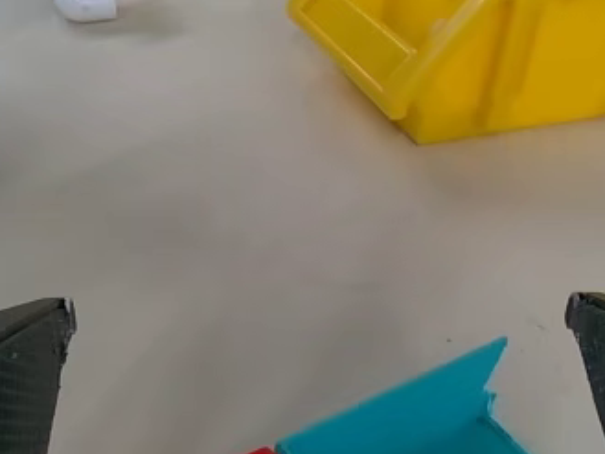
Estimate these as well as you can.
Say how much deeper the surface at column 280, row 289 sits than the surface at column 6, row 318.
16.9 centimetres.
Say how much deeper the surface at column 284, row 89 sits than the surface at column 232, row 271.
12.1 centimetres.
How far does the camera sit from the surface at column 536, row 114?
35.7 centimetres.
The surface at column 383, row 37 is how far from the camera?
33.6 centimetres.
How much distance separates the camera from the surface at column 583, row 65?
34.5 centimetres.
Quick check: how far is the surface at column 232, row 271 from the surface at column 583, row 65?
19.9 centimetres.
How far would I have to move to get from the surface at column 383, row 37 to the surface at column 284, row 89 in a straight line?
6.9 centimetres.
